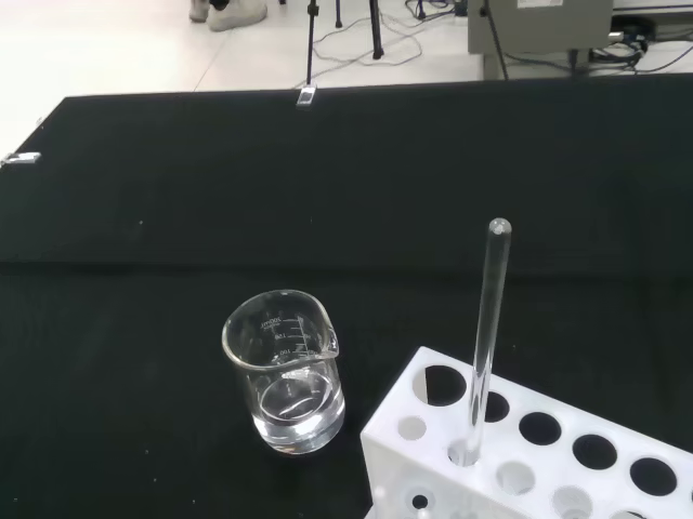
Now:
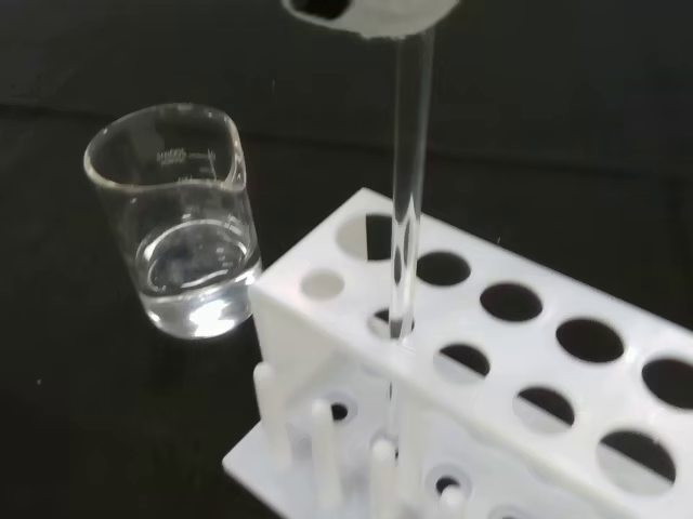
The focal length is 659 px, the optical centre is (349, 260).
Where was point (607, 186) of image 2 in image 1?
[588, 290]
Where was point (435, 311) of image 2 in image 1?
[491, 441]
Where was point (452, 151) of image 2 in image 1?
[464, 269]
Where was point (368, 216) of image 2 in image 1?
[427, 368]
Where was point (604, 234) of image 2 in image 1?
[591, 332]
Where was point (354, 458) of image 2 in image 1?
out of view
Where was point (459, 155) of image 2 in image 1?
[470, 272]
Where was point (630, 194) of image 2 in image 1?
[606, 295]
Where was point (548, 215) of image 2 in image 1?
[547, 320]
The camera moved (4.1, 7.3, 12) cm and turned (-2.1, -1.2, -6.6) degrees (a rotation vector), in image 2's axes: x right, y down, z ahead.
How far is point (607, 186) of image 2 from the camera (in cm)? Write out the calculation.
Same point in image 1: (588, 290)
Lens distortion: small
With the camera's turn undone = (588, 290) rotated by (2.1, 1.2, 6.6) degrees = (600, 294)
Shift in y = 294 − 186 = 108 px
Pixels from centre = 294 − 260 = 34 px
Depth = (focal length × move down − pixels from centre × move ahead) / shift = (659 × 7.3 − 34 × 12) / 108 = (4810.7 − 408) / 108 = 4402.7 / 108 = 40.8 cm
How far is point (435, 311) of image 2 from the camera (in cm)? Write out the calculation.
Same point in image 1: (491, 441)
Lens distortion: small
With the camera's turn undone = (491, 441) rotated by (2.1, 1.2, 6.6) degrees = (484, 432)
Shift in y = 432 − 311 = 121 px
Pixels from centre = 432 − 260 = 172 px
Depth = (focal length × move down − pixels from centre × move ahead) / shift = (659 × 7.3 − 172 × 12) / 121 = (4810.7 − 2064) / 121 = 2746.7 / 121 = 22.7 cm
